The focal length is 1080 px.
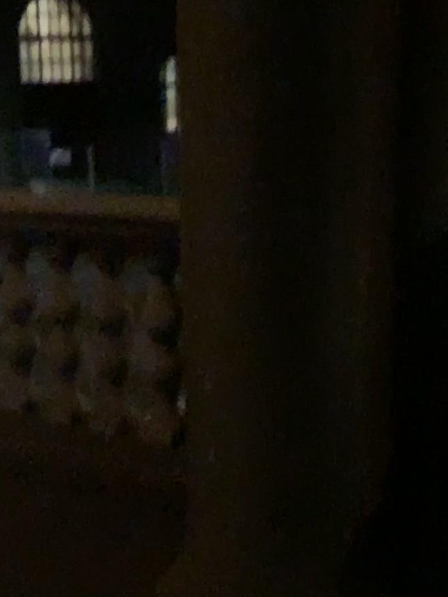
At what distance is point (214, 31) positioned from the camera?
7.31 ft

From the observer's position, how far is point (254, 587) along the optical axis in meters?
2.43

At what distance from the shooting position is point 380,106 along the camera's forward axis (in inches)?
107

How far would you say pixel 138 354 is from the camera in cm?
356

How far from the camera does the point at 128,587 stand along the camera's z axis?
3.02 m

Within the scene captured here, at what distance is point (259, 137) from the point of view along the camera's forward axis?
7.39 ft

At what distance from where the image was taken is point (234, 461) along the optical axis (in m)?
2.40

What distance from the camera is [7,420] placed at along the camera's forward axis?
391 cm

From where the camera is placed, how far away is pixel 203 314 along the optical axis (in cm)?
238
